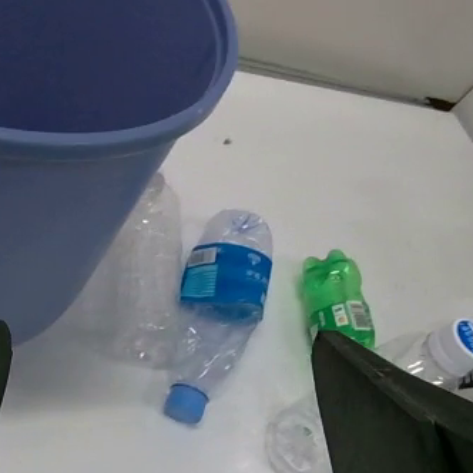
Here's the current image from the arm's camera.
Left of the end effector or right of it, where's the green bottle? Use a full sentence.
To reach the green bottle, the hand has to go right.

How far forward must the end effector still travel before its fingertips come level with the green bottle, in mm? Roughly is fine. Use a full sentence.
The axial distance from the jaws to the green bottle is 264 millimeters.

